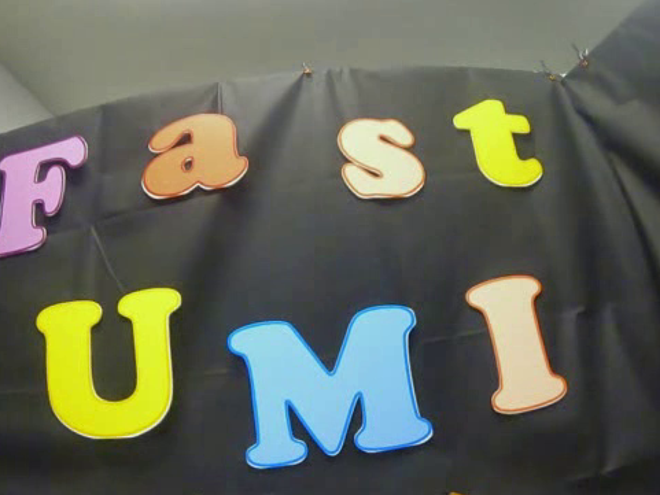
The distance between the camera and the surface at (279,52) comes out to 83 inches.
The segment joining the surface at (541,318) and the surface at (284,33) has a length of 76 inches.
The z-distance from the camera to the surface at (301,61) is 86 inches.
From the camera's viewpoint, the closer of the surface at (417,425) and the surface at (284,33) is the surface at (417,425).
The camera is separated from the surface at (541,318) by 32 inches.
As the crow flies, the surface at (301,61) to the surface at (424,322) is 76 inches.
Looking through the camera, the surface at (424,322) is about 32 inches away.
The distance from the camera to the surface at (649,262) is 31 inches.
